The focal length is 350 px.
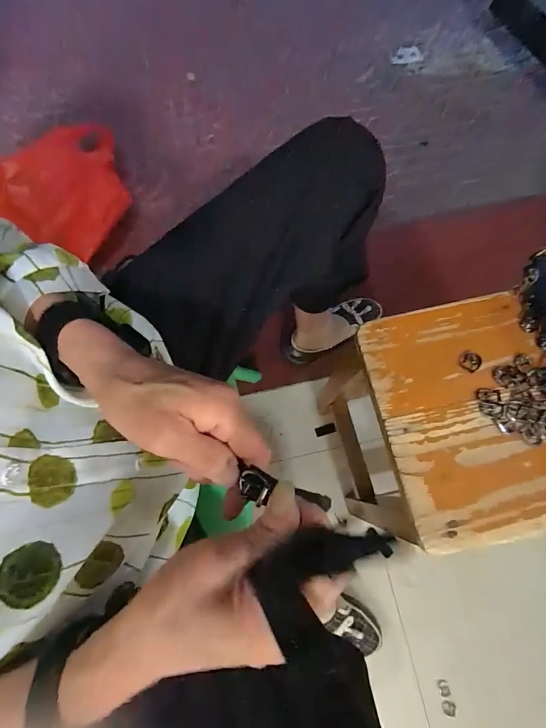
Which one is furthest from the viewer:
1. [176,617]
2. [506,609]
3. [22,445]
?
[506,609]

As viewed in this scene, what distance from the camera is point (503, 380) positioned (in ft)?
1.12

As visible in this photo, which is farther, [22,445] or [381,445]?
[381,445]

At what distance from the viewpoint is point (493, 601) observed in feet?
1.97

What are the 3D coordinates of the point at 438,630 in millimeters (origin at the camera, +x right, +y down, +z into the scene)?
(288, 463, 616)

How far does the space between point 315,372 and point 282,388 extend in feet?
0.26

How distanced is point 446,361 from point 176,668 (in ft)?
1.05

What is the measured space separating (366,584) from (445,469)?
460 millimetres

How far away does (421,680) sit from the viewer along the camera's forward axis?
24.14 inches

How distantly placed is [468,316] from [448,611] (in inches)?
21.94

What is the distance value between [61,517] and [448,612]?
683 mm

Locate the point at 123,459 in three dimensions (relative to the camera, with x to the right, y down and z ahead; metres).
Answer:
(-0.113, 0.072, 0.266)

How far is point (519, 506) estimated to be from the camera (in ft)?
1.03

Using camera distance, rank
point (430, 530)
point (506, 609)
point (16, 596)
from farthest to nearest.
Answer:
point (506, 609), point (430, 530), point (16, 596)

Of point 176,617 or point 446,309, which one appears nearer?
point 176,617

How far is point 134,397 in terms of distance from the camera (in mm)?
204

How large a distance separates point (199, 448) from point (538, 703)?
0.75 meters

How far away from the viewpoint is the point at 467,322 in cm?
36.3

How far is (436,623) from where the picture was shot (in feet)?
2.04

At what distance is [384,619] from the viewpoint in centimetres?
64.5

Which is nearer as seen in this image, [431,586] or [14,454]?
[14,454]

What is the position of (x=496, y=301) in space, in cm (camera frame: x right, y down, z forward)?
(23.2, -6.5, 36.7)

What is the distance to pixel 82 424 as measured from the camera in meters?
0.26
